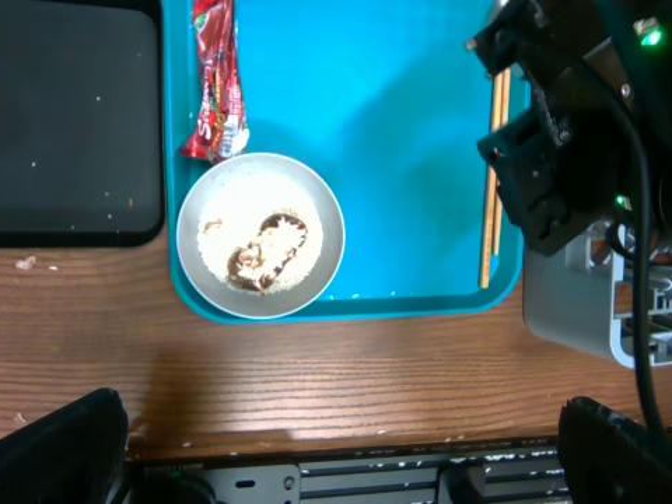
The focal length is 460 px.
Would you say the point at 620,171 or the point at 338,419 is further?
the point at 338,419

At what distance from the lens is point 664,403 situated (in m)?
0.47

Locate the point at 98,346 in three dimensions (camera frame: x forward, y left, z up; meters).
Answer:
(0.357, 0.186, -0.074)

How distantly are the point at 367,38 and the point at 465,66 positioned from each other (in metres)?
0.09

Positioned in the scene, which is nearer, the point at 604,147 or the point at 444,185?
the point at 604,147

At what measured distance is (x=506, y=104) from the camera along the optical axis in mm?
404

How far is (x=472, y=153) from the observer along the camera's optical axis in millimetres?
403

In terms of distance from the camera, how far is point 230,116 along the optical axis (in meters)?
0.32

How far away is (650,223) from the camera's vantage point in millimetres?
180

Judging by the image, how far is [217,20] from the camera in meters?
0.33

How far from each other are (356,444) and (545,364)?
0.20 metres

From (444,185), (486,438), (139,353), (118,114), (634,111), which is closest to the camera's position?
(634,111)

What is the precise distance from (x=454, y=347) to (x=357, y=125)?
0.22 m

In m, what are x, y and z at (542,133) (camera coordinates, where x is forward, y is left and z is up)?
(0.226, -0.104, 0.059)

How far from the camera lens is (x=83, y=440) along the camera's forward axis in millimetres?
81

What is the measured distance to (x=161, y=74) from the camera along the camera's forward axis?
344 mm

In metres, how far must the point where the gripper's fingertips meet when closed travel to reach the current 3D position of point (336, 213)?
0.26

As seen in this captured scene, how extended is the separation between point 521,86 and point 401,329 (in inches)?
9.64

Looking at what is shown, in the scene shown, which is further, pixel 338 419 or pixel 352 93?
pixel 338 419

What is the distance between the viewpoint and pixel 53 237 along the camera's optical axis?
34.2 cm

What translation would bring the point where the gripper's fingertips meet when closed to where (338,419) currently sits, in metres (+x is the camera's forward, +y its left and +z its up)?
(0.308, -0.001, -0.114)

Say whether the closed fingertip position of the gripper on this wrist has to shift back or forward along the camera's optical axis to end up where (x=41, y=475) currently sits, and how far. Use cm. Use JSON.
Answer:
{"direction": "back", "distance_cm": 2.4}

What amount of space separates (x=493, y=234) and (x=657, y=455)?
36.3 centimetres

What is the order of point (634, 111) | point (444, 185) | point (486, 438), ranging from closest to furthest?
point (634, 111)
point (444, 185)
point (486, 438)

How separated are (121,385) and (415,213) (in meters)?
0.28

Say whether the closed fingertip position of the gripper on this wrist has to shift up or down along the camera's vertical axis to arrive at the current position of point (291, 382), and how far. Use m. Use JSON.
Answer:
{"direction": "down", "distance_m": 0.078}

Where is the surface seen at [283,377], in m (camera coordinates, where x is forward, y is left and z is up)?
(0.389, 0.045, -0.107)
